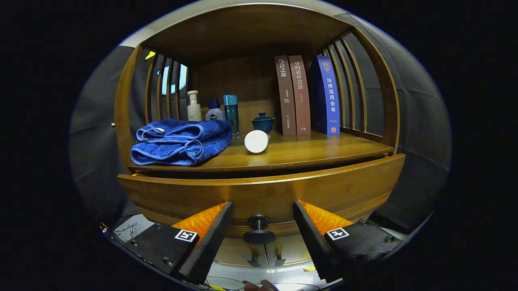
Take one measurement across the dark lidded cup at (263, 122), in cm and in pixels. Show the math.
True size ≈ 6.4 cm
Edge pixels: (252, 119), (273, 125)
Size in pixels = √((273 - 252)² + (125 - 119)²) = 22 px
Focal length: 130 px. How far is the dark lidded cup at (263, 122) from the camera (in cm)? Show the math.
Distance from the camera = focal length × true size / size in pixels = 130 × 6.4 / 22 = 37.8 cm
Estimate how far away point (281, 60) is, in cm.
27.8
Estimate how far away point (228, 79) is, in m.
0.434
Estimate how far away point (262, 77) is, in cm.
43.6
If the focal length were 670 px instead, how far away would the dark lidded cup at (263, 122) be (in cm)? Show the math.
Distance from the camera = focal length × true size / size in pixels = 670 × 6.4 / 22 = 194.9 cm
